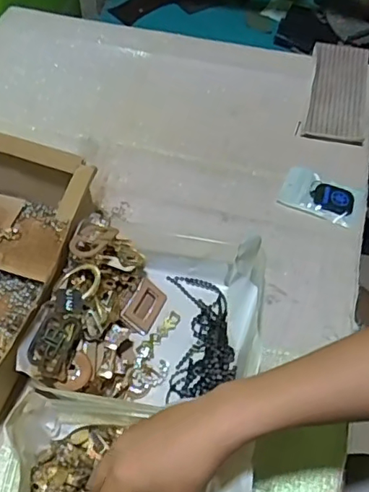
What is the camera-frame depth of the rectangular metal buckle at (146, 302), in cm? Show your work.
Opposite edges: (157, 287), (130, 328)
True span across the view: about 5.4 cm
Span in the image = sqrt((157 - 130)^2 + (328 - 287)^2) = 49 px
Focal length: about 530 px
Distance from the camera = focal length * true span / span in the image = 530 * 5.4 / 49 = 58.4 cm
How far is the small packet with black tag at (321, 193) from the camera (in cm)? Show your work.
Opposite edges: (283, 182), (362, 214)
True span across the view: about 10.8 cm
Span in the image = sqrt((362 - 283)^2 + (214 - 182)^2) = 85 px
Distance from the camera = focal length * true span / span in the image = 530 * 10.8 / 85 = 67.3 cm
